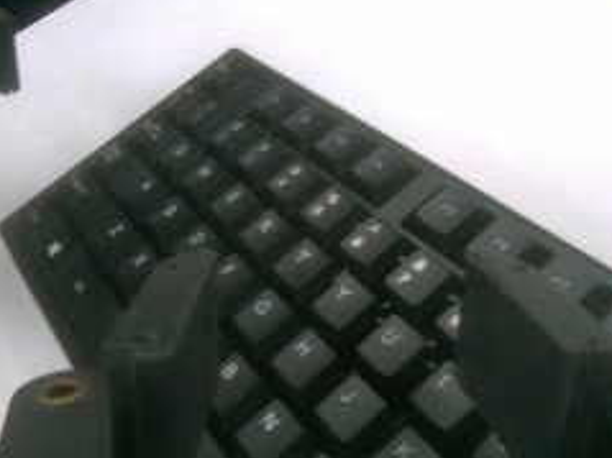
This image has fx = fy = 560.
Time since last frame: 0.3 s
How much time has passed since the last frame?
0.3 s
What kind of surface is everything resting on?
It is resting on a plain white surface.
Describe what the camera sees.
A black computer keyboard with pale lettering lies at an angle on a plain white surface. Two dark gripper fingers reach into the view from the lower part of the picture, in front of the keys. The image is a little blurry.
Which is closest to the camera between the letter keys seen at (341, 300) and the spot at (65, 55)?
The letter keys seen at (341, 300).
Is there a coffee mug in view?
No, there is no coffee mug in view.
